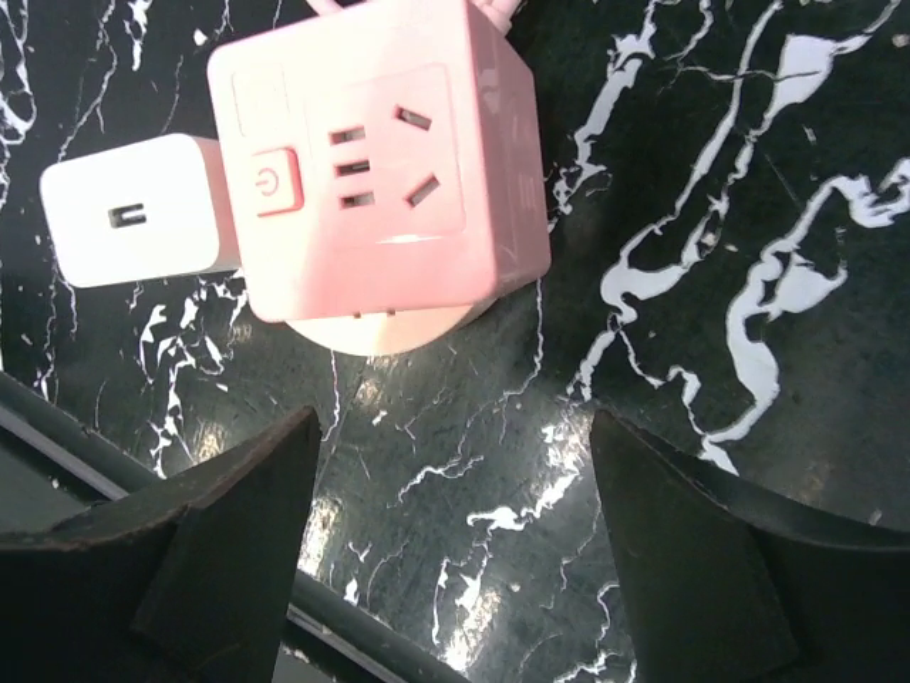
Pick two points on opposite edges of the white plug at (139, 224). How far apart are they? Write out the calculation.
Actual span ≈ 3.1 cm
Edge pixels: (126, 147), (149, 278)
Apparent span = sqrt((149 - 126)^2 + (278 - 147)^2) = 133 px
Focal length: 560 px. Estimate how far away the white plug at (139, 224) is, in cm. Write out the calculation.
Distance from the camera = focal length * actual span / apparent span = 560 * 3.1 / 133 = 13.1 cm
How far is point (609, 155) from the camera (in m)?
0.18
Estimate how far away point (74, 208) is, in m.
0.14
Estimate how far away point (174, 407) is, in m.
0.26
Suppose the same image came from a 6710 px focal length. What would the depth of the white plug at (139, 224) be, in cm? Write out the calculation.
Distance from the camera = focal length * actual span / apparent span = 6710 * 3.1 / 133 = 156.4 cm
